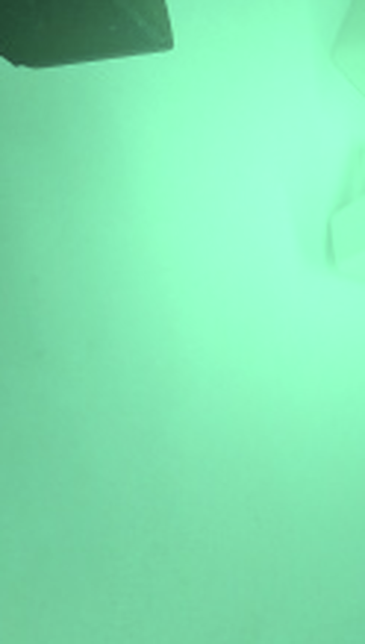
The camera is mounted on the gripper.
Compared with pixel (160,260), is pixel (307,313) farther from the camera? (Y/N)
Y
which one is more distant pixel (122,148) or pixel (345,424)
pixel (345,424)
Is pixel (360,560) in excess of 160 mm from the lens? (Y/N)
Y
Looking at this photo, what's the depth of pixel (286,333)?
197 mm
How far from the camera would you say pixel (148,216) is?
161 mm
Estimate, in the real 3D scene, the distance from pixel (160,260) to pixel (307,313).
58 mm
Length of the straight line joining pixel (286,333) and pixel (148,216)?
62 mm
